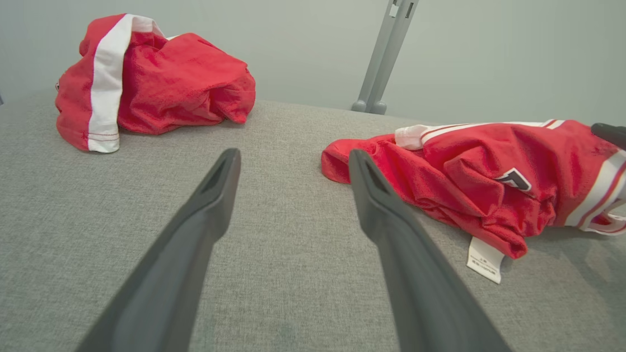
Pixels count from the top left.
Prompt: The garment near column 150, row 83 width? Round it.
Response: Around 12 cm

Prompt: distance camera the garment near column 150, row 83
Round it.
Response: Around 27 cm

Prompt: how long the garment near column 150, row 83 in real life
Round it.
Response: Around 18 cm

